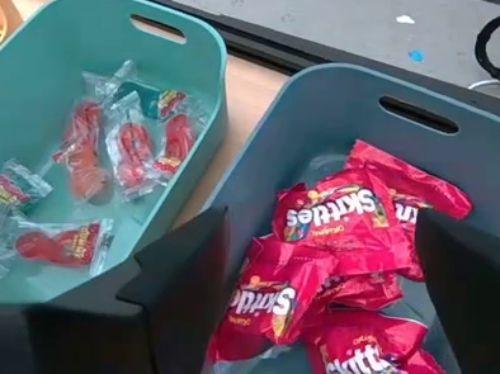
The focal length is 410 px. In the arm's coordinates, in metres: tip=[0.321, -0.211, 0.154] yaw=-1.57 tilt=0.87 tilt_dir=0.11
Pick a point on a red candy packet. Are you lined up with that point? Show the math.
Red candy packet: at (333, 217)
Spot straight below the gripper: (335, 297)
Gap right in the picture ≈ 0.002 m
Gap up in the picture ≈ 0.043 m
Picture right, in the arm's axes = (cos(yaw), sin(yaw)) = (cos(-1.57), sin(-1.57)) = (0.001, -1.000)
Picture up, in the arm's axes = (-sin(yaw), cos(yaw)) = (1.000, 0.001)
Move = gap right × picture right + gap up × picture up = 0.002 × (0.001, -1.000) + 0.043 × (1.000, 0.001) = (0.043, -0.002) m
Target = tip + move = (0.321, -0.211) + (0.043, -0.002) = (0.364, -0.213) m
Distance to move = √(0.043² + (-0.002)²) = 0.043 m
Lined up (within 0.02 m)? 0.043 ≥ 0.02, so no
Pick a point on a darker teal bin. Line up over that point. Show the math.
Darker teal bin: at (328, 112)
Spot straight below the gripper: (335, 297)
Gap right in the picture ≈ 0.002 m
Gap up in the picture ≈ 0.109 m
Picture right, in the arm's axes = (cos(yaw), sin(yaw)) = (cos(-1.57), sin(-1.57)) = (0.001, -1.000)
Picture up, in the arm's axes = (-sin(yaw), cos(yaw)) = (1.000, 0.001)
Move = gap right × picture right + gap up × picture up = 0.002 × (0.001, -1.000) + 0.109 × (1.000, 0.001) = (0.109, -0.002) m
Target = tip + move = (0.321, -0.211) + (0.109, -0.002) = (0.430, -0.213) m
Distance to move = √(0.109² + (-0.002)²) = 0.109 m
Lined up to begin with (within 0.02 m)? 0.109 ≥ 0.02, so no
